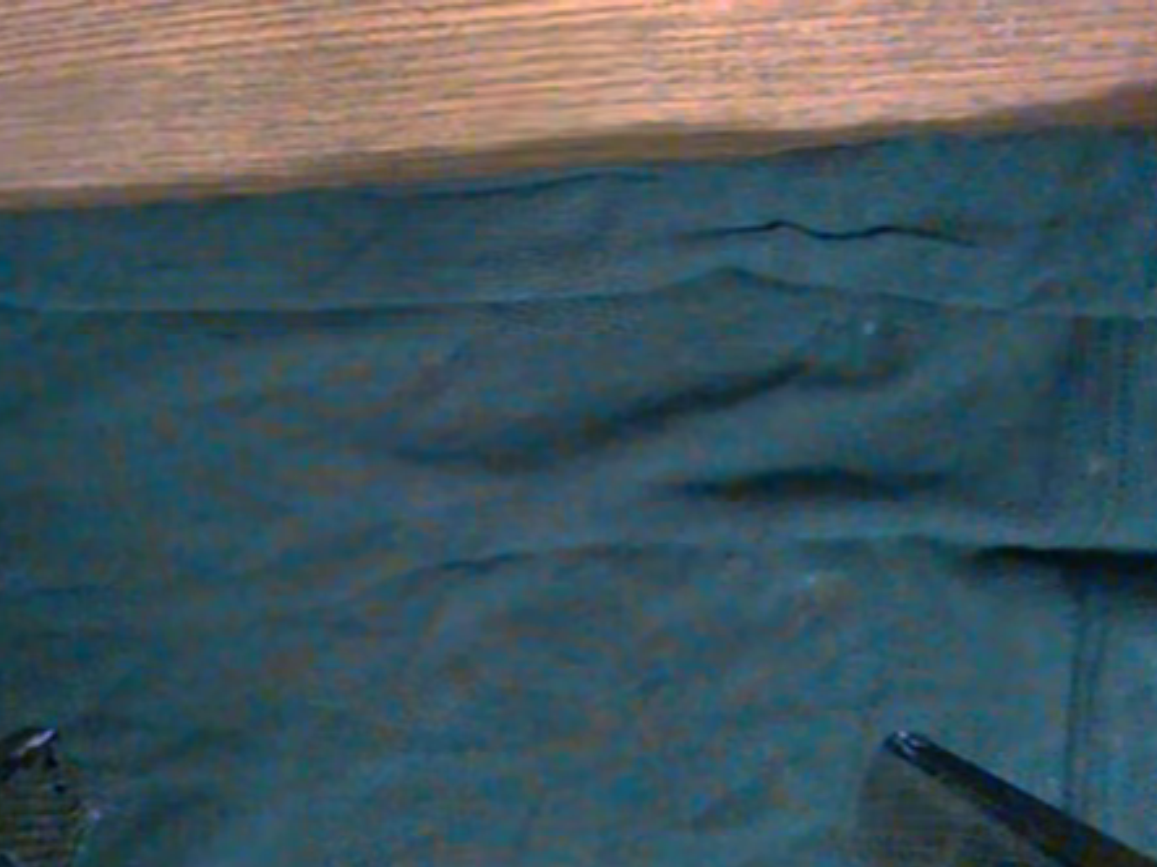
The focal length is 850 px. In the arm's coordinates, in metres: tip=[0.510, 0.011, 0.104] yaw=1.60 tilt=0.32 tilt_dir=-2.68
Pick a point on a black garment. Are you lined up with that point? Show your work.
Black garment: at (471, 507)
Going straight down, the gripper lands at: (533, 551)
Offset right in the image ≈ -0.015 m
Offset up in the image ≈ 0.010 m
Image right, in the arm's axes = (cos(yaw), sin(yaw)) = (cos(1.60), sin(1.60)) = (-0.029, 1.000)
Image up, in the arm's axes = (-sin(yaw), cos(yaw)) = (-1.000, -0.029)
Move = offset right × image right + offset up × image up = -0.015 × (-0.029, 1.000) + 0.010 × (-1.000, -0.029) = (-0.010, -0.015) m
Goal = tip + move = (0.510, 0.011) + (-0.010, -0.015) = (0.500, -0.004) m
Distance to move = √((-0.010)² + (-0.015)²) = 0.018 m
Lined up (within 0.02 m)? 0.018 < 0.02, so yes
